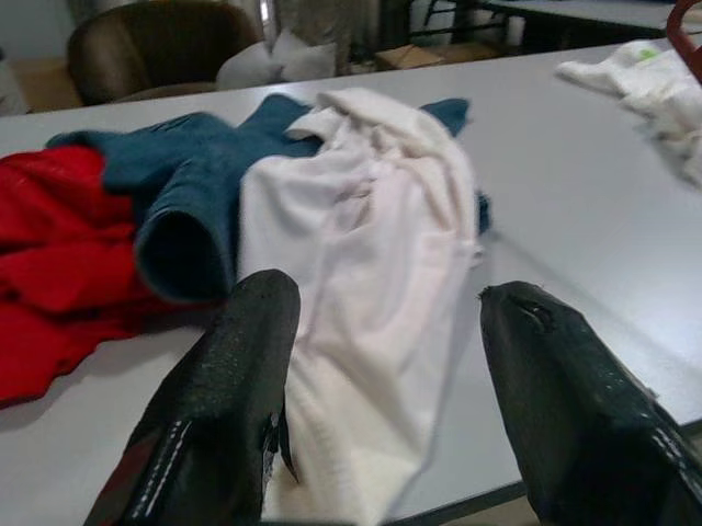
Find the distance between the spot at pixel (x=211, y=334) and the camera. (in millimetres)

The camera is 72 mm from the spot at pixel (x=211, y=334).

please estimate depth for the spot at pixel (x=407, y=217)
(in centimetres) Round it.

It's about 26 cm away.

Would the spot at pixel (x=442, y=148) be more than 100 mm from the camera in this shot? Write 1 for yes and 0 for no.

1

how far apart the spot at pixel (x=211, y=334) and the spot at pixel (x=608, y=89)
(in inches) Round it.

About 28 in, straight-line.

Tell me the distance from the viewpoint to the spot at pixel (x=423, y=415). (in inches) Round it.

8 in.

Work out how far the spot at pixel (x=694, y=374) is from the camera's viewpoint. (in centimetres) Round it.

That's 23 cm.

